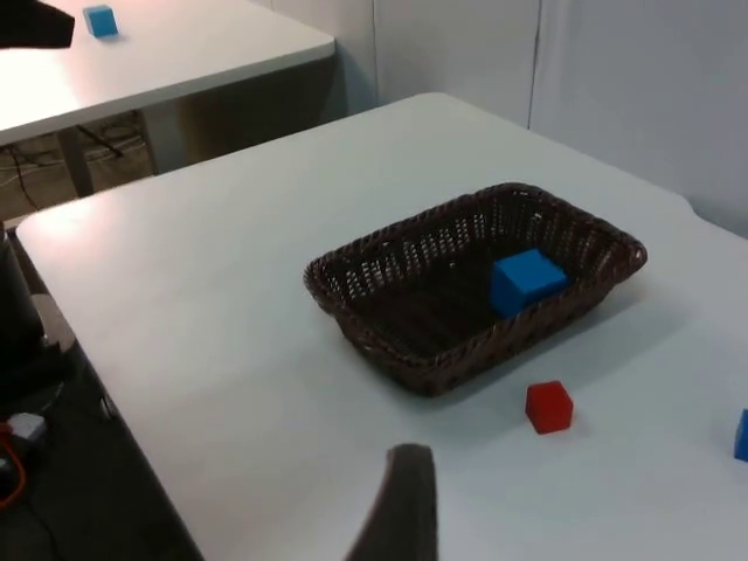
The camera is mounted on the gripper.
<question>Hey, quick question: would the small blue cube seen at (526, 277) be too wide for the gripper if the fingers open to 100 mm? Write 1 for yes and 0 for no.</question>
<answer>0</answer>
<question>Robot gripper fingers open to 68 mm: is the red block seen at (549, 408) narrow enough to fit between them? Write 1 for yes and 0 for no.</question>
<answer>1</answer>
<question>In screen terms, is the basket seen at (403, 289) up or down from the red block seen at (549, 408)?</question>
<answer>up</answer>
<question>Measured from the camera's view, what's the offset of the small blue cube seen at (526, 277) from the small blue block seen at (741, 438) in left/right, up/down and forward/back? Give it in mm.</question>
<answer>left by 141; up by 126; forward by 98</answer>
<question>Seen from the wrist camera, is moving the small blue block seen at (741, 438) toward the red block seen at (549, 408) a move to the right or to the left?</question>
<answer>left</answer>
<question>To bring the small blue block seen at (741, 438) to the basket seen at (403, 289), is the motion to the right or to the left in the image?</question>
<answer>left</answer>
